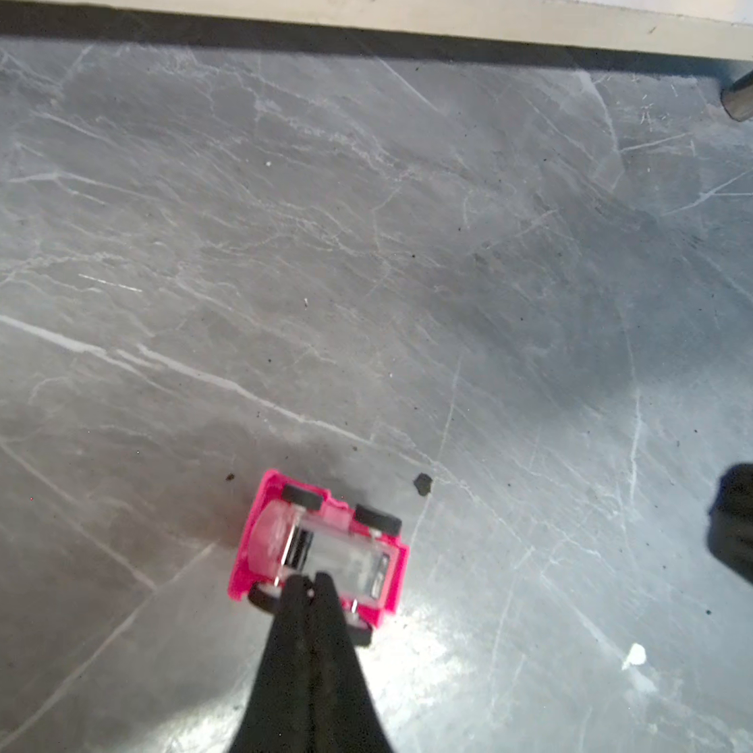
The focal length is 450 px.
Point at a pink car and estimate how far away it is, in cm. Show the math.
Pixel: (305, 535)
Edge pixels: (244, 531), (402, 588)
Span in pixels = sqrt((402 - 244)**2 + (588 - 531)**2) = 168 px
Real span ~ 4.5 cm
Depth = focal length * real span / span in pixels = 450 * 4.5 / 168 = 12.1 cm
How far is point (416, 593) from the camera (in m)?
0.154
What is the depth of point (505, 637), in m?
0.160
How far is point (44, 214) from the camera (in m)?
0.144
